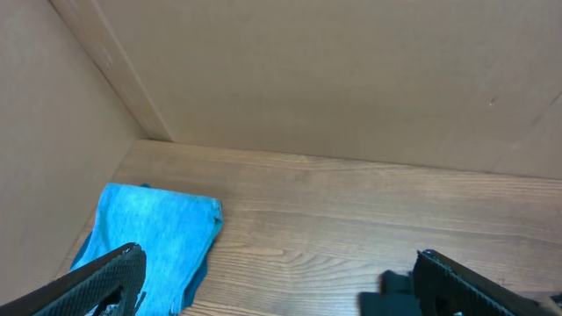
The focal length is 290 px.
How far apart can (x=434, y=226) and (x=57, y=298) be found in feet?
2.249

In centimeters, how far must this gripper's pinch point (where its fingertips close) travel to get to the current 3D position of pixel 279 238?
54.7

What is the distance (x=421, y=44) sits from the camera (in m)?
0.459

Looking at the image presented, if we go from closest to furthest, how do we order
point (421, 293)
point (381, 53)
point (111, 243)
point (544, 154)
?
point (421, 293), point (381, 53), point (111, 243), point (544, 154)

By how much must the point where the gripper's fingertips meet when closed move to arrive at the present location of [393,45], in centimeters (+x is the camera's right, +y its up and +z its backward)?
(18.5, 22.0, -37.2)

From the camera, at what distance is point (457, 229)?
61.0cm

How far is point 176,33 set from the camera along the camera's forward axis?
50.9 cm

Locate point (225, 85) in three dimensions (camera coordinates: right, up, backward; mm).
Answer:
(-119, 152, -595)

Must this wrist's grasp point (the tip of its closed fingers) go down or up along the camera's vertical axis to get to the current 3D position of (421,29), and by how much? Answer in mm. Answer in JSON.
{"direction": "up", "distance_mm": 234}

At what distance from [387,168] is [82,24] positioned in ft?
2.361

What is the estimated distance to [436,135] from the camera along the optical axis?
0.619 m

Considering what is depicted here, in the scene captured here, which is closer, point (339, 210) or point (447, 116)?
point (447, 116)

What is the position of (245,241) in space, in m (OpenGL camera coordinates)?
(-0.080, -0.182, -0.624)

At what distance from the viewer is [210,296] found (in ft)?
1.841

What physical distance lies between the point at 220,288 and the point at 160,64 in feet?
1.534

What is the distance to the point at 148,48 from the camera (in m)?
0.547

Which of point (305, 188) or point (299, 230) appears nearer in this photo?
point (299, 230)

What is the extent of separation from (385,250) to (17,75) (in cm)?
75.7

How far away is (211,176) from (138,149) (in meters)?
0.244

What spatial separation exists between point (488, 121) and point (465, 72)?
0.146 meters

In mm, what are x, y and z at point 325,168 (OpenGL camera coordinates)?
(109, -25, -725)

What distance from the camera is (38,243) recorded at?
0.566 meters

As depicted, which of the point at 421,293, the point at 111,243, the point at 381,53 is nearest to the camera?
the point at 421,293

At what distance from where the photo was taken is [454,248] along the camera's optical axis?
23.10 inches

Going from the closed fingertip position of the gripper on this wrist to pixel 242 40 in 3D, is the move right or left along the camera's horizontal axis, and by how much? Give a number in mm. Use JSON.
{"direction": "left", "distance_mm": 68}

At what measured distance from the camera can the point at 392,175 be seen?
700 millimetres

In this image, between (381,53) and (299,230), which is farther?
(299,230)
